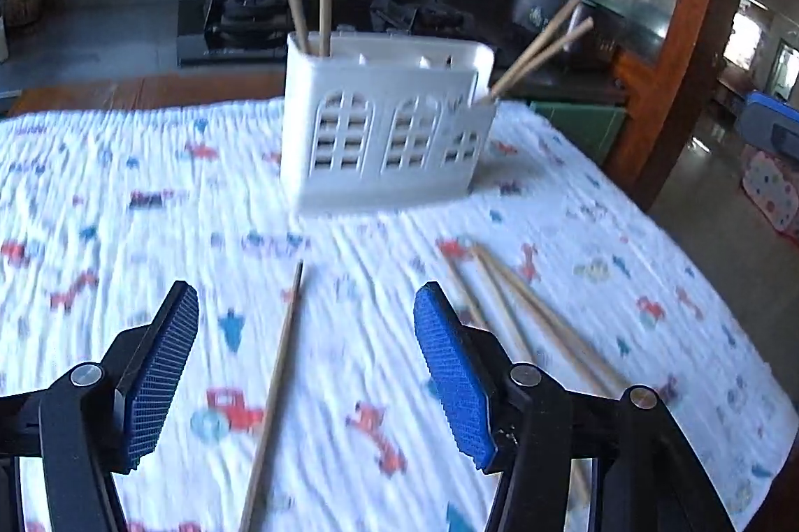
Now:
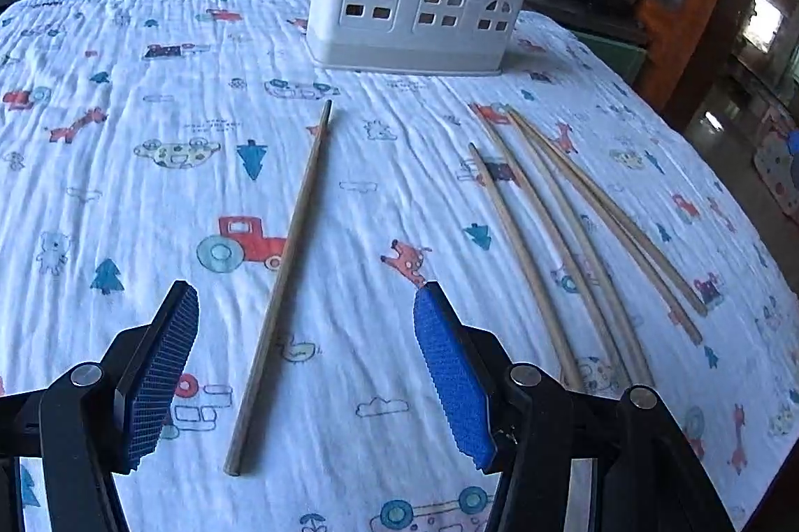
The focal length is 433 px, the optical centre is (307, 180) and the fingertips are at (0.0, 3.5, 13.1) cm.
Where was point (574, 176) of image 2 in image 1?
[533, 309]
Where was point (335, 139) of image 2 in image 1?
[306, 303]
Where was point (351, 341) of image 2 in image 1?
[320, 494]
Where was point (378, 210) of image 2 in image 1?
[344, 375]
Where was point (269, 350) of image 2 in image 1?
[254, 504]
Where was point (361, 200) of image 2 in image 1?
[329, 367]
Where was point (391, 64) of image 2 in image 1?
[361, 204]
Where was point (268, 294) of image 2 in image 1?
[251, 460]
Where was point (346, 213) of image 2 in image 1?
[315, 380]
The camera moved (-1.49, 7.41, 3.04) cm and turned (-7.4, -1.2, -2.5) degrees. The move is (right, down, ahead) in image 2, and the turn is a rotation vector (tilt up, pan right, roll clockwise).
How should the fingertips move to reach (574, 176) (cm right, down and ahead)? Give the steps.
In image 1: (533, 309)
Lens distortion: too large to triangulate
Depth ~ 27.3 cm
Right of the camera ~ 19.6 cm
Down from the camera ~ -0.3 cm
Offset = (right, down, depth) - fingertips = (19.6, -0.3, 27.3) - (0.0, 3.5, 13.1) = (19.6, -3.8, 14.2) cm
Is that point where the fingertips would close? no
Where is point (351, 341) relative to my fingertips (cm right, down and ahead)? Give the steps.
In image 1: (320, 494)
Lens distortion: too large to triangulate
Depth ~ 17.8 cm
Right of the camera ~ 1.9 cm
Down from the camera ~ 7.0 cm
Offset = (right, down, depth) - fingertips = (1.9, 7.0, 17.8) - (0.0, 3.5, 13.1) = (1.9, 3.5, 4.7) cm
Is that point where the fingertips would close? no
